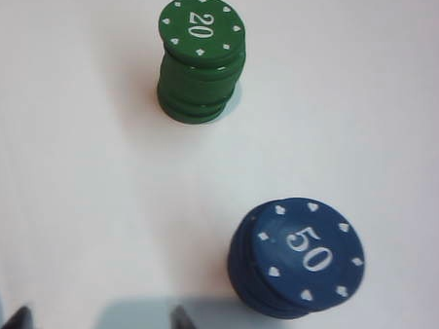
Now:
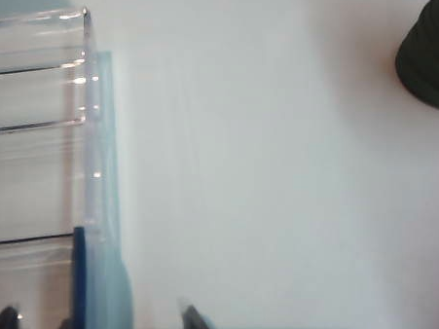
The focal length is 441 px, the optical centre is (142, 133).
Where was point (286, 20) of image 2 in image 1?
[83, 70]
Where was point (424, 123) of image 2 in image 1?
[175, 132]
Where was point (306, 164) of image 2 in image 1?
[104, 175]
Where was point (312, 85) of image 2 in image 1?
[105, 117]
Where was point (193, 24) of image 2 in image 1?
[15, 82]
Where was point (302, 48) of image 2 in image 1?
[96, 90]
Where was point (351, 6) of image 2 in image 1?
[127, 52]
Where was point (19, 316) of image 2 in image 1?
out of view
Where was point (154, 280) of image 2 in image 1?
[11, 280]
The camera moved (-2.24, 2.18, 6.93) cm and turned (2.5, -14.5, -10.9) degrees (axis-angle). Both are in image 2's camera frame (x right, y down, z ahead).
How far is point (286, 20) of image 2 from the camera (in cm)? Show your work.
Same point in image 1: (83, 70)
Lens distortion: small
Without the rotation = (83, 70) rotated by (-2.5, 14.5, 10.9) degrees = (206, 90)
Parallax in x = 206 − 286 = -80 px
Pixels from centre = 206 − 142 = 64 px
Depth = (focal length × move right − pixels from centre × move ahead) / parallax = (441 × (-2.24) − 64 × 6.93) / (-80) = (-987.84 − 443.52) / (-80) = -1431.36 / (-80) = 17.9 cm
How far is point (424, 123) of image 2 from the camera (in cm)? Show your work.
Same point in image 1: (175, 132)
Lens distortion: small
Without the rotation = (175, 132) rotated by (-2.5, 14.5, 10.9) degrees = (289, 169)
Parallax in x = 289 − 424 = -135 px
Pixels from centre = 289 − 142 = 147 px
Depth = (focal length × move right − pixels from centre × move ahead) / parallax = (441 × (-2.24) − 147 × 6.93) / (-135) = (-987.84 − 1018.71) / (-135) = -2006.55 / (-135) = 14.9 cm
